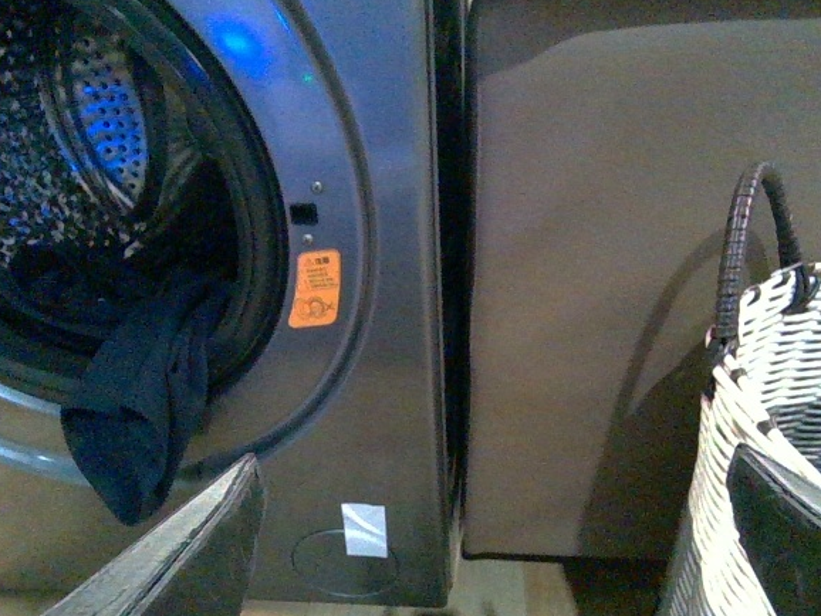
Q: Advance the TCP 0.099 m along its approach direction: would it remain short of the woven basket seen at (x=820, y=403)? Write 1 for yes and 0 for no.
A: 1
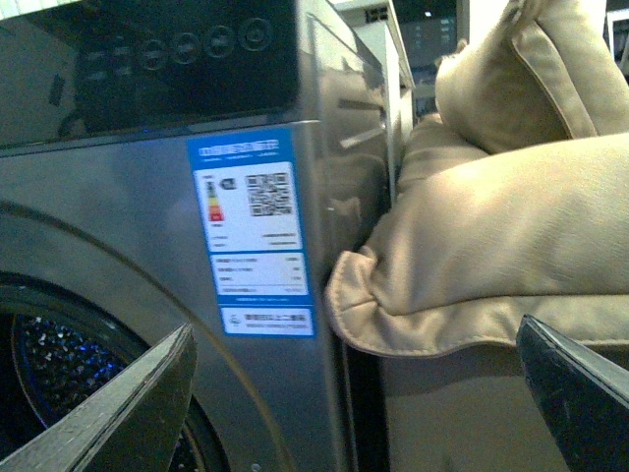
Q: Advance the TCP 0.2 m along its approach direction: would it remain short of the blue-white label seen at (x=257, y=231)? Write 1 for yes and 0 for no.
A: 0
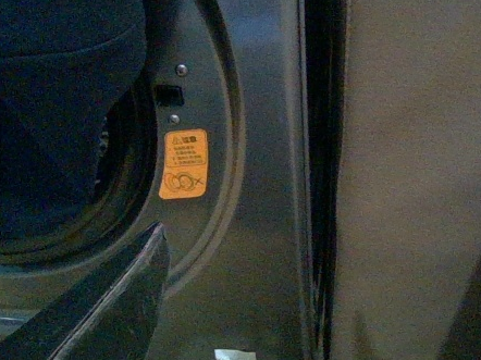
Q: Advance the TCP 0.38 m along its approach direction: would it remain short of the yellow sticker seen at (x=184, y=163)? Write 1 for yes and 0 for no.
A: 0
